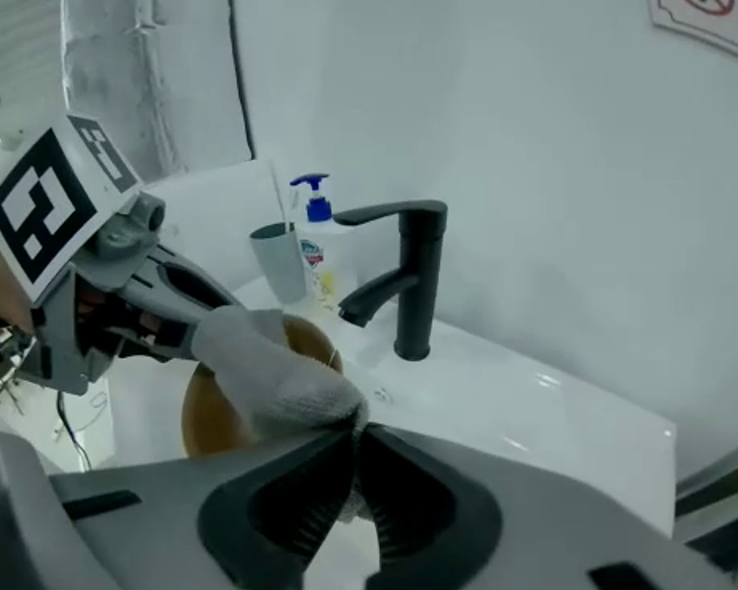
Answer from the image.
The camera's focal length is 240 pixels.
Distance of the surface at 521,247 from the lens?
It's roughly 24.4 centimeters from the lens.
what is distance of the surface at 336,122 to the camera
Its depth is about 32.6 centimeters.
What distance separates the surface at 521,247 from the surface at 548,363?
About 15.6 centimeters apart.
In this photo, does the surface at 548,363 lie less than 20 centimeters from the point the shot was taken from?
Nope.
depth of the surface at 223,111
It's about 41.4 centimeters away.
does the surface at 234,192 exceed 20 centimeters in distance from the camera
Yep.
